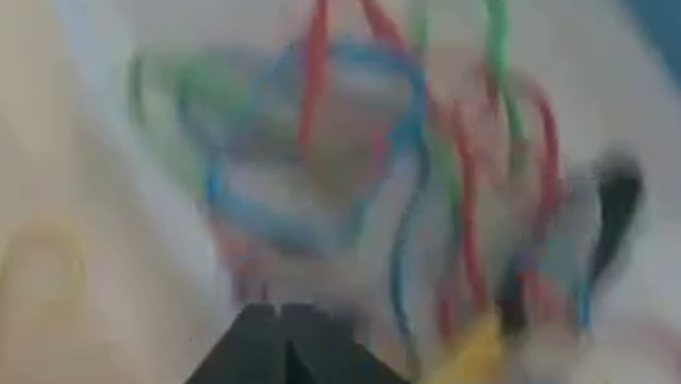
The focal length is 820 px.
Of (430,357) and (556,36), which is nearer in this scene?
(430,357)

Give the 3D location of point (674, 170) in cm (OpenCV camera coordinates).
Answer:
(10.1, -0.6, 27.5)

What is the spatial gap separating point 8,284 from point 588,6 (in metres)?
0.202

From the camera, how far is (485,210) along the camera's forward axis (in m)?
0.248

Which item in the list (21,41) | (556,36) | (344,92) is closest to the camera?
(21,41)

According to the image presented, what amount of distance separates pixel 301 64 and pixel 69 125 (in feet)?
0.233

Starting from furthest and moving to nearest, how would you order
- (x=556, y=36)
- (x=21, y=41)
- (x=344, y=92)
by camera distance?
1. (x=556, y=36)
2. (x=344, y=92)
3. (x=21, y=41)

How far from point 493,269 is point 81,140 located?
0.398 feet

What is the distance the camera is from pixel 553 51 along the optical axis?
275 millimetres

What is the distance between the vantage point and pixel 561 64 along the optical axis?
27.5 cm

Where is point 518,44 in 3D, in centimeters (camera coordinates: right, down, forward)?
(5.4, -4.6, 27.2)

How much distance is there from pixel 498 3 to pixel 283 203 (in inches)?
3.93

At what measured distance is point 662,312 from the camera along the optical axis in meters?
0.258

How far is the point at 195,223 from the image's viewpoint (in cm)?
22.2

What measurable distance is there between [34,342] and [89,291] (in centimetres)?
2.0

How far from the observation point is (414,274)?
0.236 m

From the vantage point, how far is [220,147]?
0.757 feet

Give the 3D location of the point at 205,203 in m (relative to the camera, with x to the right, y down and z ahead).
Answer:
(-0.038, 0.003, 0.225)

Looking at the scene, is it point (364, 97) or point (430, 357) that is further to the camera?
point (364, 97)

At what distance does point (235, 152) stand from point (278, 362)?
14.8cm

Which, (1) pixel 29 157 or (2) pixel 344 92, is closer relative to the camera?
(1) pixel 29 157

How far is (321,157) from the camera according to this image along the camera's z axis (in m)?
0.239

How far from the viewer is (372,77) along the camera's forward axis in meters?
0.253
